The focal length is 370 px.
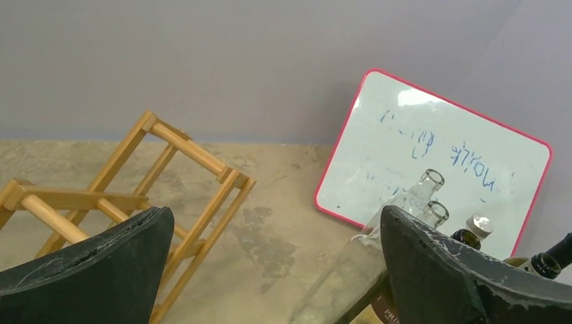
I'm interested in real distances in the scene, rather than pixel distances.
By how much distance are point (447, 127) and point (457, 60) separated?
25.0cm

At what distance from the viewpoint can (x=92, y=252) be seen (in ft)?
0.31

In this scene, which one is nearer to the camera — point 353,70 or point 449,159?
point 449,159

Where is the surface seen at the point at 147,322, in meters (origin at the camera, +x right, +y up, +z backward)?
(-0.047, -0.054, -0.126)

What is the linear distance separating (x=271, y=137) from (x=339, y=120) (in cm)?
17.1

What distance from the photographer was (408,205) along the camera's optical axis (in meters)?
0.51

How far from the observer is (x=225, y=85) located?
2.282 ft

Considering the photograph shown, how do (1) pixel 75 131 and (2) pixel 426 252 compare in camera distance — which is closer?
(2) pixel 426 252

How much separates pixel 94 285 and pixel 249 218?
58.6 cm

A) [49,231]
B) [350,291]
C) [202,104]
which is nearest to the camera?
[350,291]

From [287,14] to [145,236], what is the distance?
0.58m

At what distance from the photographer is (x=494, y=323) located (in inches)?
2.67

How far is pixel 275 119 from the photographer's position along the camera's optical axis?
804mm

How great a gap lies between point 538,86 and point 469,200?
30.5 cm

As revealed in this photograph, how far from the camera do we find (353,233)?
73.6cm

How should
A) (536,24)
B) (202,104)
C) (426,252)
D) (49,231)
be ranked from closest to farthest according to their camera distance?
(426,252) < (49,231) < (202,104) < (536,24)

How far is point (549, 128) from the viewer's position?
757 mm

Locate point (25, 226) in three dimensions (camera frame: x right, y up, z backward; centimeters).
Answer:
(-36.5, -9.0, -52.3)

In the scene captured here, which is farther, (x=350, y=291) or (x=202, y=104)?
(x=202, y=104)

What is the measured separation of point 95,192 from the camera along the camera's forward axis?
40.3 cm

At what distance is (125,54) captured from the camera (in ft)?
1.93

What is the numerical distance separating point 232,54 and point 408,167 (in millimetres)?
397

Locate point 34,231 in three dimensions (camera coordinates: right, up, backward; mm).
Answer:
(-351, -97, -522)
